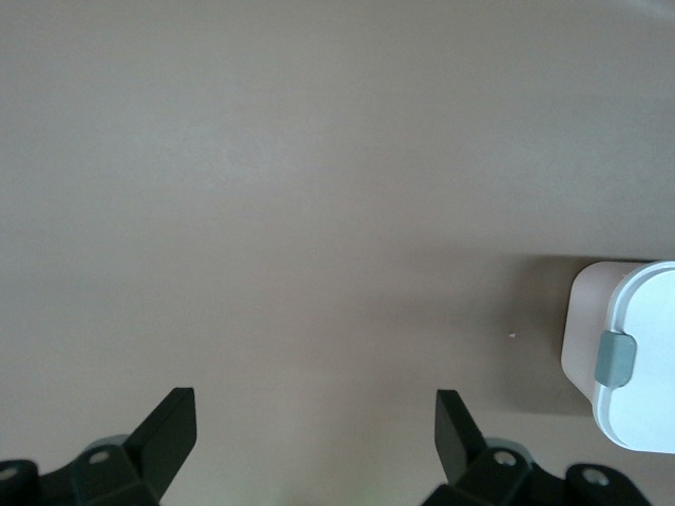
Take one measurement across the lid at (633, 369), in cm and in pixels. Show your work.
Real size ~ 21.9 cm
Endpoints: (633, 271), (633, 449)
Size in pixels = 449 - 271 = 178 px
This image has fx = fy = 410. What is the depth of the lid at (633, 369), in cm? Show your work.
Distance = focal length * real size / size in pixels = 410 * 21.9 / 178 = 50.4 cm
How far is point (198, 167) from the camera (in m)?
0.600
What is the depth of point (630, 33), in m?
0.565
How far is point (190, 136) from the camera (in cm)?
59.4
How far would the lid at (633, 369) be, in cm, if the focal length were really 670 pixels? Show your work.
Distance = focal length * real size / size in pixels = 670 * 21.9 / 178 = 82.4 cm
